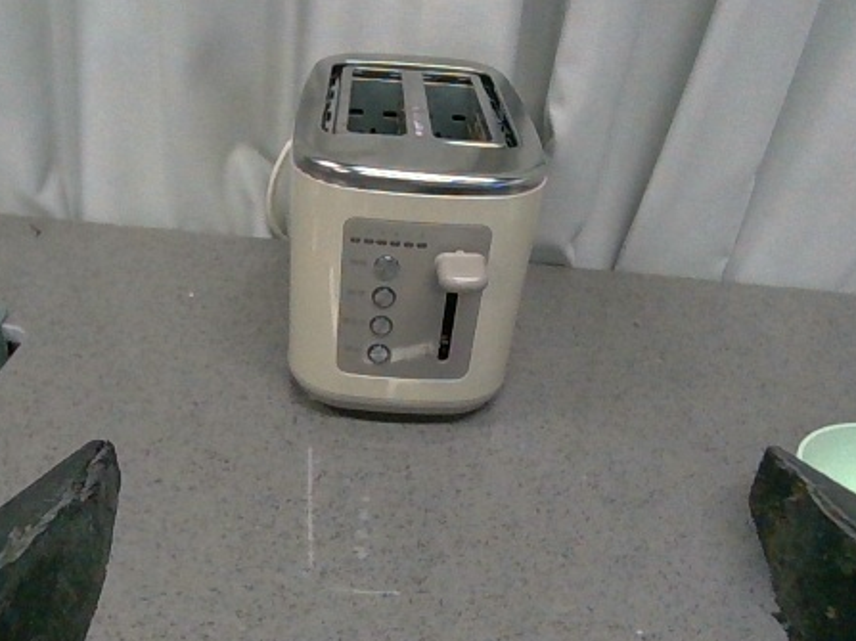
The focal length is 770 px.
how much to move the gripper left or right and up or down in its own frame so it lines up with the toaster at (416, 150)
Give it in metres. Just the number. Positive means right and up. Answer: (0.024, -0.062)
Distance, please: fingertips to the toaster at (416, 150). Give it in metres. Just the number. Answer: 0.352
